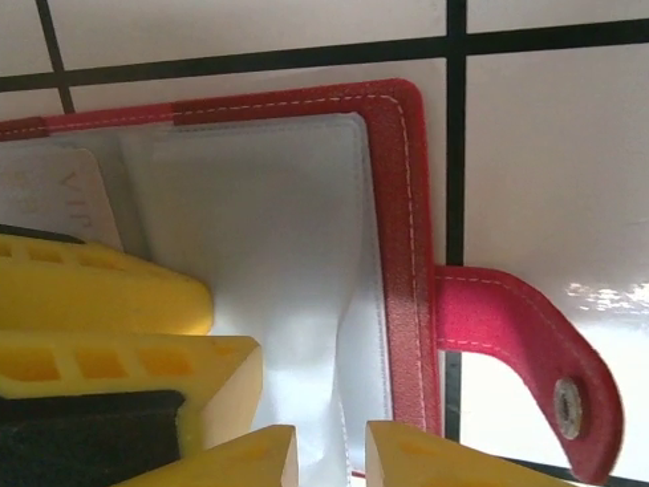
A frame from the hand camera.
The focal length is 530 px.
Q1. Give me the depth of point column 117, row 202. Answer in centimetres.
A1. 13.6

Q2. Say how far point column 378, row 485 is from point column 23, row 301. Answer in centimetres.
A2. 8.6

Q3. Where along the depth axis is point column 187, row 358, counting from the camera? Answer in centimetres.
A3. 9.8

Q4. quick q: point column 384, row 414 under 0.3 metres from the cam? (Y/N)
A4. Y

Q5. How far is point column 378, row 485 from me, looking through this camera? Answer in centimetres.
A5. 7.3

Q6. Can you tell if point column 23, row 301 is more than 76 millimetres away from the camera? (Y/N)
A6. Y

